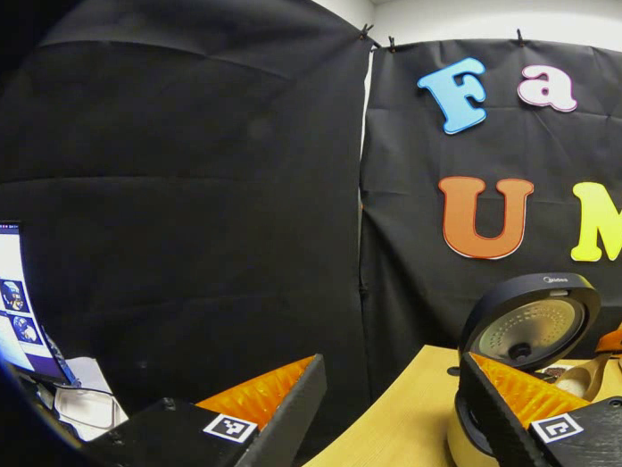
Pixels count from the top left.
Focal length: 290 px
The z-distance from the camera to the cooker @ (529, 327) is 308 mm.
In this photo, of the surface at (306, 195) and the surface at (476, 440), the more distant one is the surface at (306, 195).
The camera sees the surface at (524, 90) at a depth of 678 mm.
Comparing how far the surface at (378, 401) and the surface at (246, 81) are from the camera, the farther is the surface at (246, 81).
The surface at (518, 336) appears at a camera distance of 323 mm.
